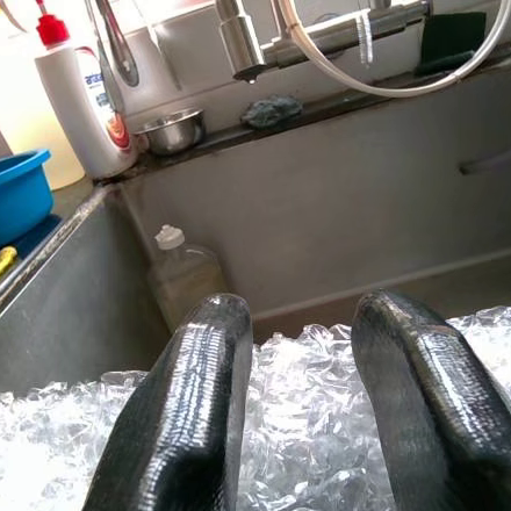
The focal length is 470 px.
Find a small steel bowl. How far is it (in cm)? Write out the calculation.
Location: (171, 134)
Opposite edges: (148, 143), (202, 122)
Size in the image = sqrt((202 - 148)^2 + (143 - 122)^2) = 58 px
Physical size: about 6.4 cm
Depth = focal length * physical size / size in the image = 470 * 6.4 / 58 = 51.9 cm
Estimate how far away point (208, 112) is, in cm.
53.9
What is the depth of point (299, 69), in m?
0.506
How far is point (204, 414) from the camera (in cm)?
6.1
